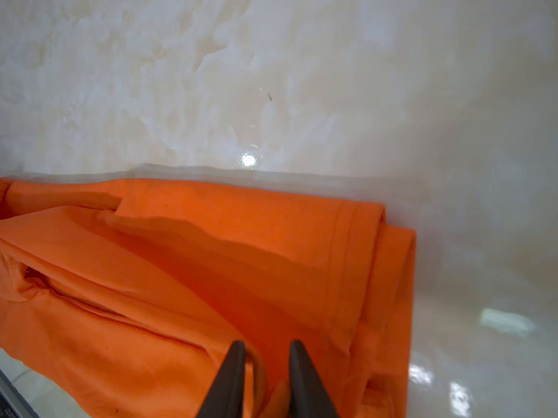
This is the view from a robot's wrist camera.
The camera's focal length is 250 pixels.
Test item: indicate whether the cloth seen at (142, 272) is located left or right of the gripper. Left.
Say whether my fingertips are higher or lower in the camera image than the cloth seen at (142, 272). Lower.
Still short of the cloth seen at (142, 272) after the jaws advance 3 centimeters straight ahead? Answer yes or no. Yes.
